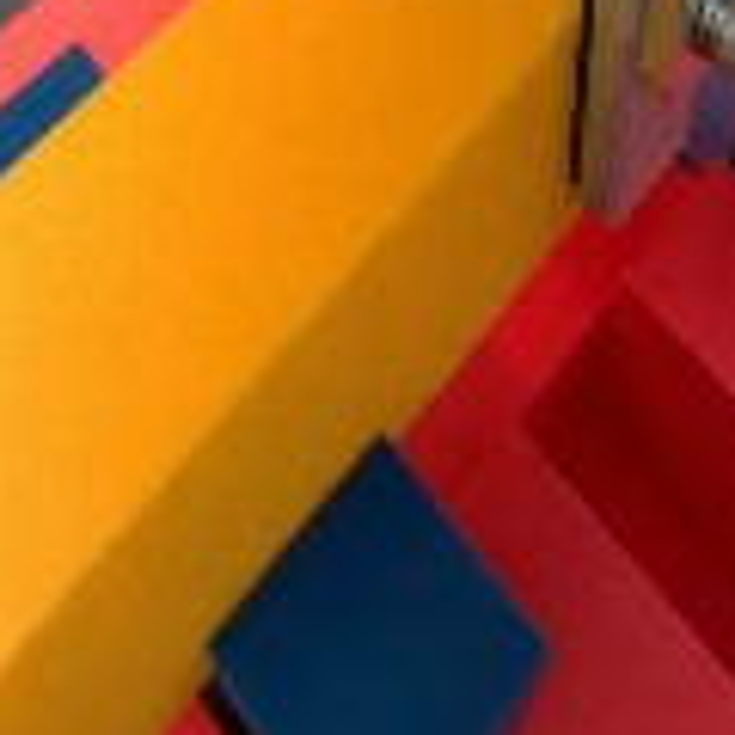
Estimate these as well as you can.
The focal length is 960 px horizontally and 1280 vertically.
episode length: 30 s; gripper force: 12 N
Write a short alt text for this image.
Blurry close-up of a yellow-orange block with dark blue pieces and red surfaces around it.
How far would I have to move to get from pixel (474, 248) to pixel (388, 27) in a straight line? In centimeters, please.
2.4 centimetres
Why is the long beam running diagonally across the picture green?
It isn't green; it's yellow-orange.
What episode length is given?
30 s
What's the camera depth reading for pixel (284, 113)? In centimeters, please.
10.9 centimetres
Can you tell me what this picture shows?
It shows a close, blurry view of a long yellow-orange block running diagonally, with dark blue pieces on either side, red surfaces below and some tan and purple shapes at the top right.
